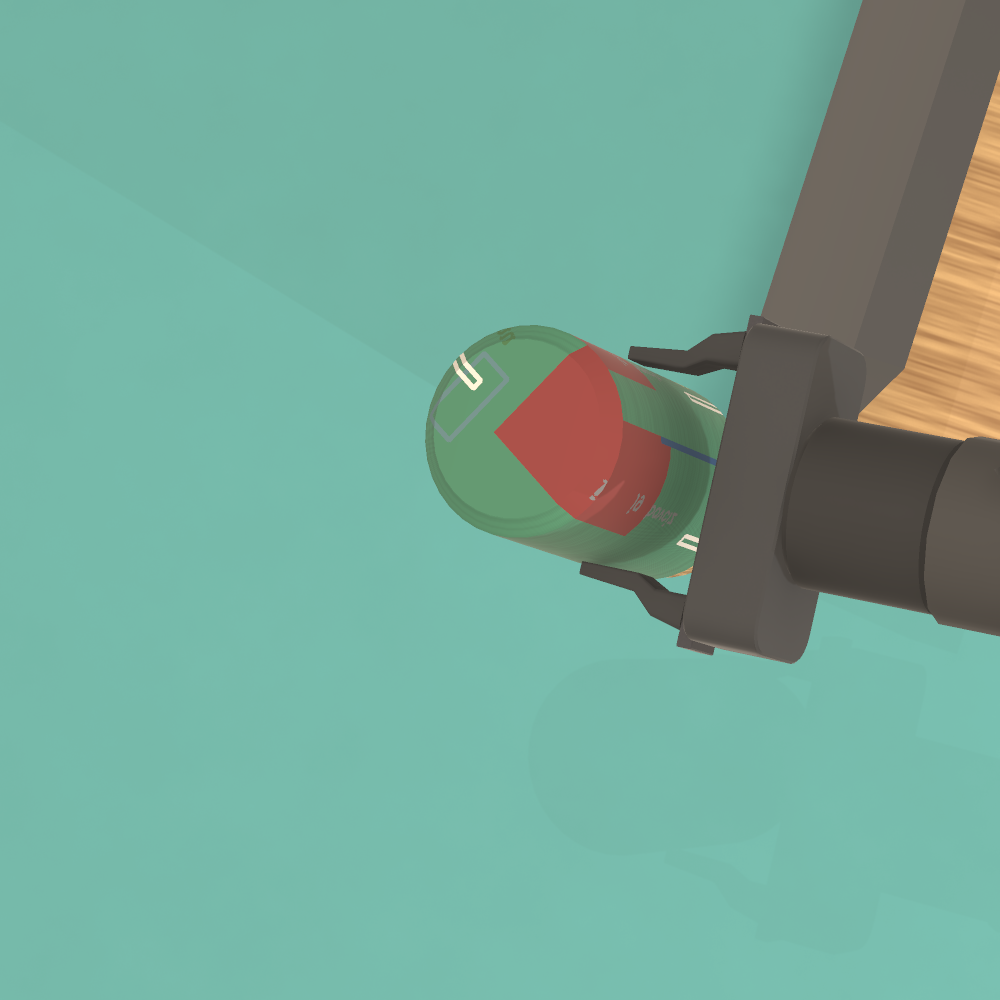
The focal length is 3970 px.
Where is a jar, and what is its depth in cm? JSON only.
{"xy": [574, 451], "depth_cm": 135.1}
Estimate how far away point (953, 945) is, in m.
2.350
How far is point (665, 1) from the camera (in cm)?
239.6
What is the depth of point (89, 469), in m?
2.365
